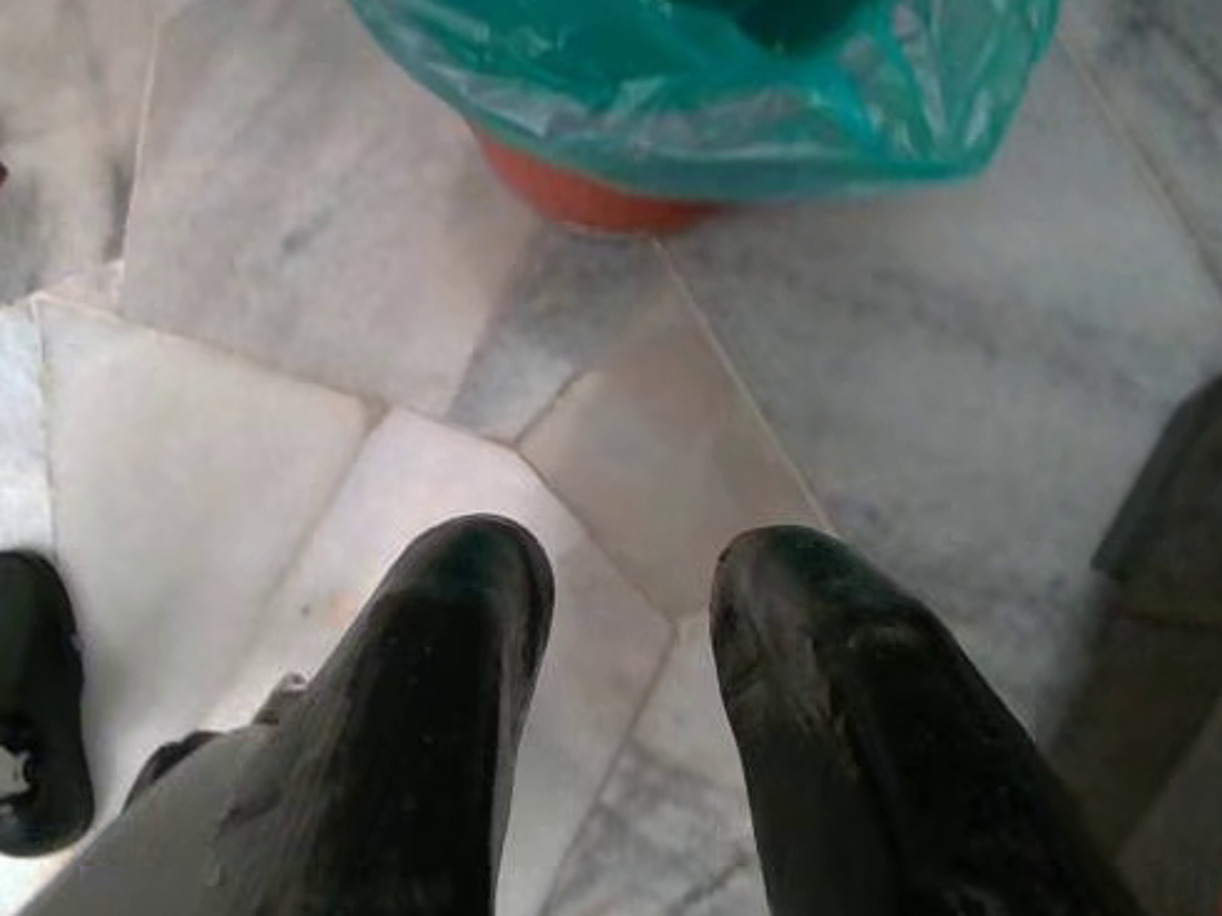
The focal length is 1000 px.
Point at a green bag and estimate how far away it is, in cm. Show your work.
Position in the image: (670, 53)
Edges: (391, 56), (1039, 56)
Size in the image = 1039 − 391 = 648 px
True size ≈ 22.6 cm
Depth = focal length × true size / size in the image = 1000 × 22.6 / 648 = 34.9 cm
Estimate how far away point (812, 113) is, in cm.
33.7
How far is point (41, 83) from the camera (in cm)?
63.5
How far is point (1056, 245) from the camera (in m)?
0.63
